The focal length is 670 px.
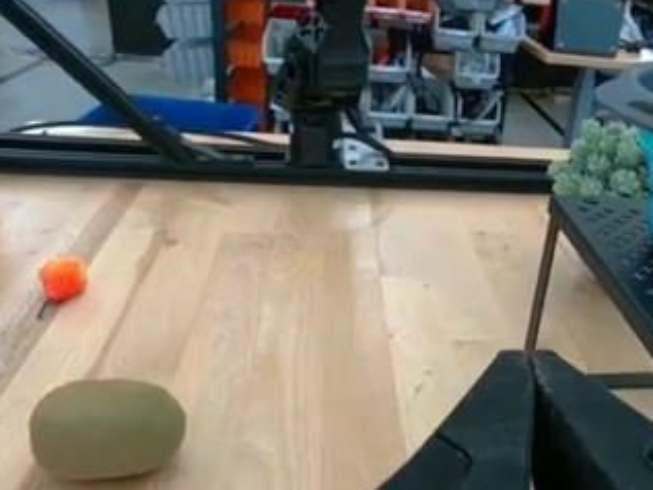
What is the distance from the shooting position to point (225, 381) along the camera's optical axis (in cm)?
44.0

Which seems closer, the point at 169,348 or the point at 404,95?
the point at 169,348

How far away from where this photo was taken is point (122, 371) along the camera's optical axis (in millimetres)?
453

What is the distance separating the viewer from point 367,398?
1.393ft

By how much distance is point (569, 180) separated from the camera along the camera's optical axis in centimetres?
53.3

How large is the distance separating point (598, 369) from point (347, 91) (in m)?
0.402

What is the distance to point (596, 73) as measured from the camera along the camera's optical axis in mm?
2400

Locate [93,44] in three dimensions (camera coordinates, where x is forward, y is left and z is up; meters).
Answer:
(4.775, 1.491, 1.321)

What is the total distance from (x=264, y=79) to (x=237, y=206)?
2.160m

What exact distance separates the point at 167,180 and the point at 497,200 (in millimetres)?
362

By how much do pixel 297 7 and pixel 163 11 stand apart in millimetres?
613

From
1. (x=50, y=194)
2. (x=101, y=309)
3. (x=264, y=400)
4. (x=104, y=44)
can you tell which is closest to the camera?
(x=264, y=400)

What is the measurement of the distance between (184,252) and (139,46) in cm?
453.5

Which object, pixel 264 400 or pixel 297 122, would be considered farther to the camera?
pixel 297 122

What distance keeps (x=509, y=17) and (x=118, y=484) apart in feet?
7.115

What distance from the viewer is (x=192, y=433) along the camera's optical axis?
39.7 cm

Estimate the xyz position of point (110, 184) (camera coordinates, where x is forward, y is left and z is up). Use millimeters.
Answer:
(750, 219, 63)

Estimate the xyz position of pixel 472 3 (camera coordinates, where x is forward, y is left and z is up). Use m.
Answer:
(2.173, -0.489, 0.807)

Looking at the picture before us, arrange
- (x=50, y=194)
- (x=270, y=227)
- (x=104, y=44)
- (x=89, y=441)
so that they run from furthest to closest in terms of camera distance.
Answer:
(x=104, y=44) > (x=50, y=194) > (x=270, y=227) > (x=89, y=441)

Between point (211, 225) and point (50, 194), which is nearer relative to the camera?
point (211, 225)

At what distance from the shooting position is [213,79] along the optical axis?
2.840 m

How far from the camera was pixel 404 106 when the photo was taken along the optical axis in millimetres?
2384

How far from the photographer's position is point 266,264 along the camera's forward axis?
588 mm
